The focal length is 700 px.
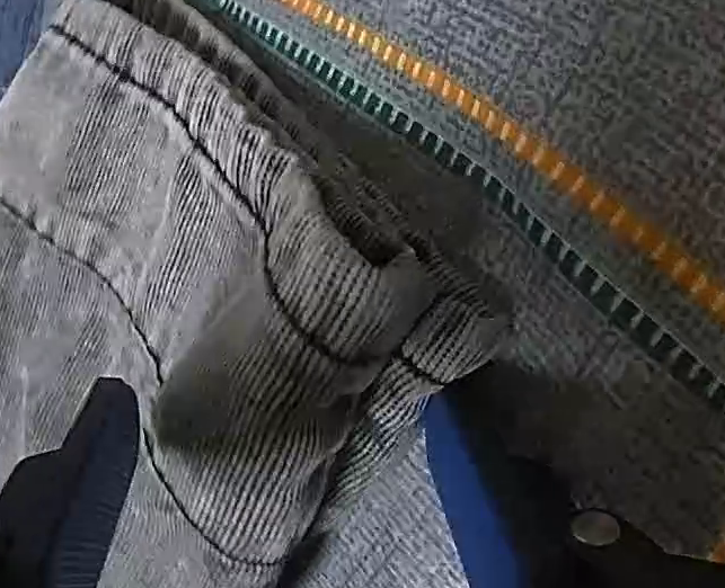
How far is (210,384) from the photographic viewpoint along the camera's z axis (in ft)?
0.420

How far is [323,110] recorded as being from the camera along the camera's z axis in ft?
0.490

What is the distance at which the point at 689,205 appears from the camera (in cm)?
9.9

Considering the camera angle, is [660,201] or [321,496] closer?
[660,201]

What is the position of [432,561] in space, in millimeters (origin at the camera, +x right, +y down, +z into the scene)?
(14, 50, 124)

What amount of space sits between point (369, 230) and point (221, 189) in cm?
4.0

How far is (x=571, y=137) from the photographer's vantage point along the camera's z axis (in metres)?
0.112

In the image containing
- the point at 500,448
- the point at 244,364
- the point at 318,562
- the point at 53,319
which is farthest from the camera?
the point at 53,319

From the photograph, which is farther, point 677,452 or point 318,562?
point 318,562

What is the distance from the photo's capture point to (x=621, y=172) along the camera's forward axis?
10.6 centimetres

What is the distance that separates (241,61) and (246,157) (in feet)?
0.115

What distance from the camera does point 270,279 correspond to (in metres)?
0.122

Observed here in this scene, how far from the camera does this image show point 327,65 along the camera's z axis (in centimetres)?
14.8

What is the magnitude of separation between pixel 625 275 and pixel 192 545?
10.2 cm

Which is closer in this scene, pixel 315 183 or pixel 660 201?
pixel 660 201

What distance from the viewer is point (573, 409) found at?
11.3 centimetres

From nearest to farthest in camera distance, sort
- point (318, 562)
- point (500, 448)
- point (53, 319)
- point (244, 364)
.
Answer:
point (500, 448)
point (244, 364)
point (318, 562)
point (53, 319)

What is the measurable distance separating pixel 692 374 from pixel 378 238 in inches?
2.23

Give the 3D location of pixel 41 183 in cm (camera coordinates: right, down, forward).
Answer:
(-9.0, -3.0, 17.9)

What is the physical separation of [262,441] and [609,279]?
0.216 ft

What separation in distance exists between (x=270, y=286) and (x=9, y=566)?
66 mm

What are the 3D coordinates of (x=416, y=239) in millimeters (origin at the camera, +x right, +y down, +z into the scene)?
(10, -9, 122)

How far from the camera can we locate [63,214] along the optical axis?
17.6 cm
